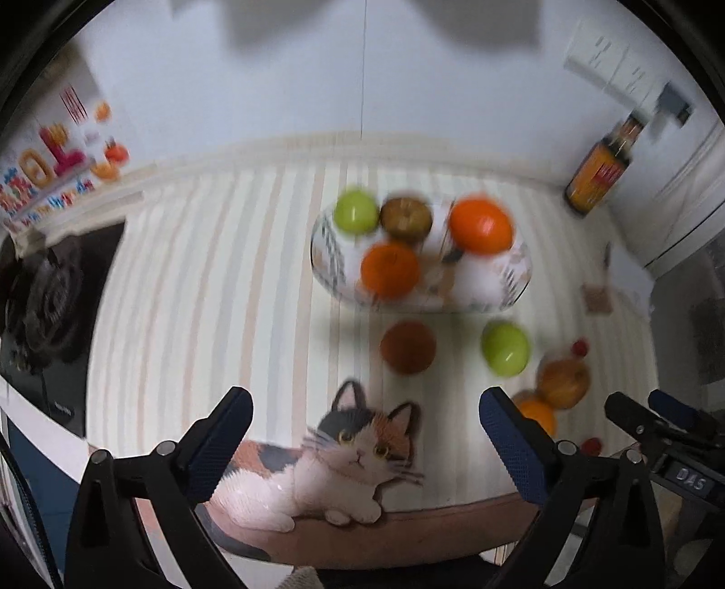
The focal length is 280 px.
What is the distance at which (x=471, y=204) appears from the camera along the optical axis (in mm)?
283

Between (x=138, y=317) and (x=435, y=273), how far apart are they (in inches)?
16.06

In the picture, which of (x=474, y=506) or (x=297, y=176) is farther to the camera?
(x=297, y=176)

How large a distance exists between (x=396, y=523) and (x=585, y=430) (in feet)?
0.904

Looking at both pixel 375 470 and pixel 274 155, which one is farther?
pixel 274 155

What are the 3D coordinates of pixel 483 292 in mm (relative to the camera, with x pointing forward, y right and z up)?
(312, 142, 18)

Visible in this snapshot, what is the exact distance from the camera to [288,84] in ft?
0.855

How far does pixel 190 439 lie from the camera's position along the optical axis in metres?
0.067

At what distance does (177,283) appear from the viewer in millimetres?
315

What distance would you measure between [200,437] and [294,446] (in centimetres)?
21.6

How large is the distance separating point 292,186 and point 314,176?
3.7 centimetres

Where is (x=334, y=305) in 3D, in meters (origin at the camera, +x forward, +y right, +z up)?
(0.312, -0.034, 0.003)

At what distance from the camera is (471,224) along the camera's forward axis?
28.1 cm

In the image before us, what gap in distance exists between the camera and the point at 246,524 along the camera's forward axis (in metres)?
0.219

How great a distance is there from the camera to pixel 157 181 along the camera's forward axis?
0.360m

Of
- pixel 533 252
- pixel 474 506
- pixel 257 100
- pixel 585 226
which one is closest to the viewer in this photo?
pixel 474 506

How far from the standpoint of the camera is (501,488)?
24.1 cm

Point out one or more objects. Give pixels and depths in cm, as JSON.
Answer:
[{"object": "striped counter", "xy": [204, 281], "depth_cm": 31.8}]
